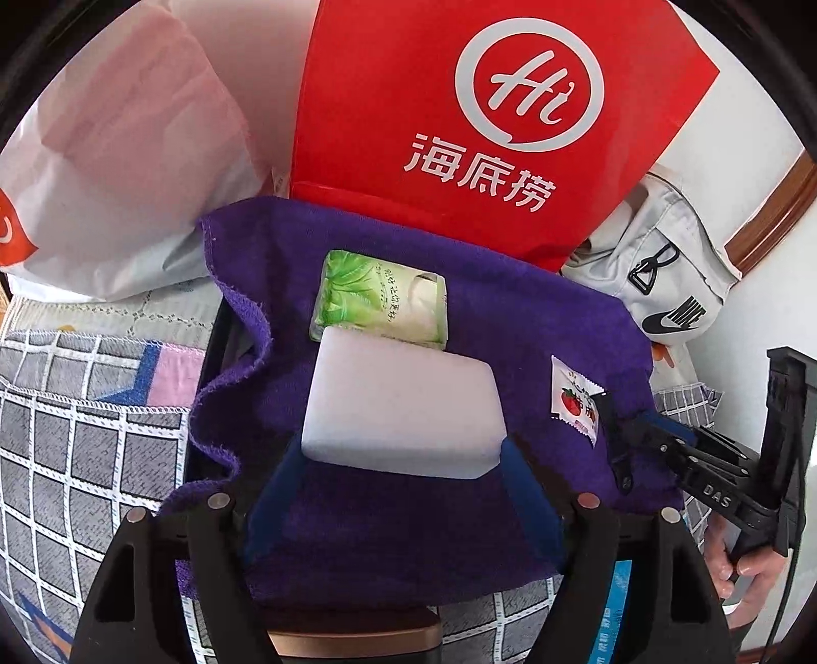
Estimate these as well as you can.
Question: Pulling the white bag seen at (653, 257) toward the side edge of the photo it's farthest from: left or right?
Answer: left

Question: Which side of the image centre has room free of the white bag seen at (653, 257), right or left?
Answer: left

